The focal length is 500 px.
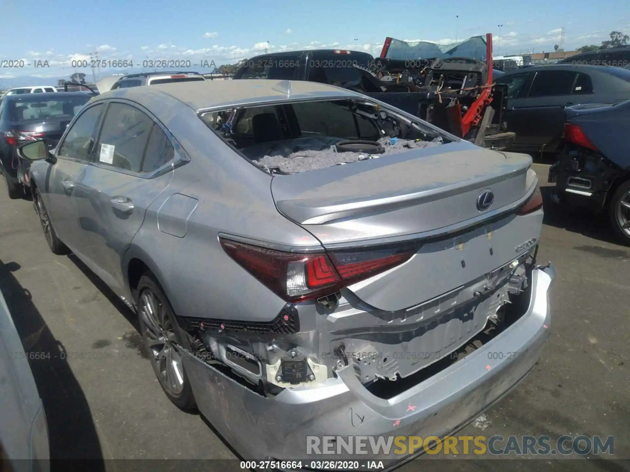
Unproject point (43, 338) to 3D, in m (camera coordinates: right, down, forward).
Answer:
(-2.01, 0.76, 3.68)

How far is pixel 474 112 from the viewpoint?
809 cm

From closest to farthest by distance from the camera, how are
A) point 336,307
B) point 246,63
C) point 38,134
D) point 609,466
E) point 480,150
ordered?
1. point 336,307
2. point 609,466
3. point 480,150
4. point 38,134
5. point 246,63

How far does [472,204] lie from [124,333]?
2748 millimetres

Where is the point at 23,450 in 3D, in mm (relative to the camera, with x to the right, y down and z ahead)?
(-902, 665, 1537)

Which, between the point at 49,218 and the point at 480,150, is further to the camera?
the point at 49,218

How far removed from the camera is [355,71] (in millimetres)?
9031

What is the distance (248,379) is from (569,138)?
4.71 meters

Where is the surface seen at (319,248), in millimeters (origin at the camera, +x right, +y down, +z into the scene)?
(16, 45, 1805)

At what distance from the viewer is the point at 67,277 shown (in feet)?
15.5

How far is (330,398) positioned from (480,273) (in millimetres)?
922

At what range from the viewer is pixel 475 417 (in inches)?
89.0

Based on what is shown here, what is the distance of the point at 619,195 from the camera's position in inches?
194

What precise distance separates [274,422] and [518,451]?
136cm

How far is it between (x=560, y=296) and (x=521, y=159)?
5.90ft

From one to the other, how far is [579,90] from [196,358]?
334 inches

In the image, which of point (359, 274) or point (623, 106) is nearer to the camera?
point (359, 274)

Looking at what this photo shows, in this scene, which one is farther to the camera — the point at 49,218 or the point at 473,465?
the point at 49,218

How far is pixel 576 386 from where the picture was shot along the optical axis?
2.90 meters

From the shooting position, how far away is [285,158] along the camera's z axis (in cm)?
309

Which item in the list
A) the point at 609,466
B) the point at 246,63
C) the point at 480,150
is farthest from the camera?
the point at 246,63

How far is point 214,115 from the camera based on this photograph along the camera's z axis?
3029 millimetres

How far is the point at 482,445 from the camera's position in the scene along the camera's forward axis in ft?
8.21
